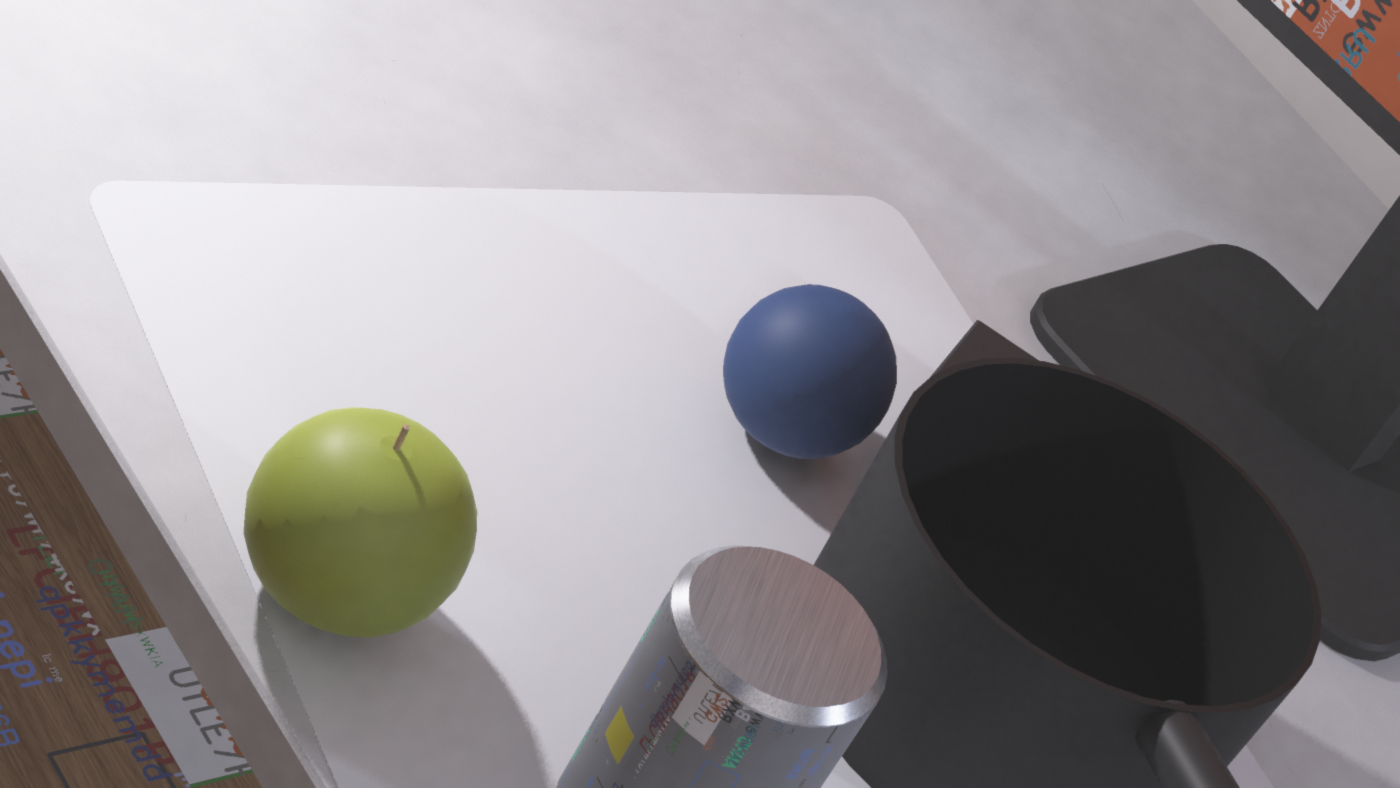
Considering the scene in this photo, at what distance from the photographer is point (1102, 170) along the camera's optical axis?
1.450 m

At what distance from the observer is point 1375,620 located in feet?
4.124

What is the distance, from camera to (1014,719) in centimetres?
103.3

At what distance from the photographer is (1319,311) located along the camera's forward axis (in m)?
1.323

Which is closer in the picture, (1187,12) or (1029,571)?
(1029,571)

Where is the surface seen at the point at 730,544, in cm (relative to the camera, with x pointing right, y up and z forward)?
(1.1, -5.6, 114.3)

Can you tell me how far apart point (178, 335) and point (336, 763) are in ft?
0.645

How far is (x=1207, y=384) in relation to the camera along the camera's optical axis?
4.377 feet

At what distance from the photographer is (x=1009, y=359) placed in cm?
113.2

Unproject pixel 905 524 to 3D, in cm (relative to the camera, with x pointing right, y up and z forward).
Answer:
(7.0, -4.5, 104.4)

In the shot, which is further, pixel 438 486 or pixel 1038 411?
pixel 1038 411

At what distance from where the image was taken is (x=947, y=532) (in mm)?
1191

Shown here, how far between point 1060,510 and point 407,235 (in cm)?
27.7

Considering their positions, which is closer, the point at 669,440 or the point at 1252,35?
the point at 669,440

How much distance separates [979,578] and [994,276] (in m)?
0.208

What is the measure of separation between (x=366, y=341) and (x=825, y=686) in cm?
28.4

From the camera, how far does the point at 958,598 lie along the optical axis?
1025 mm
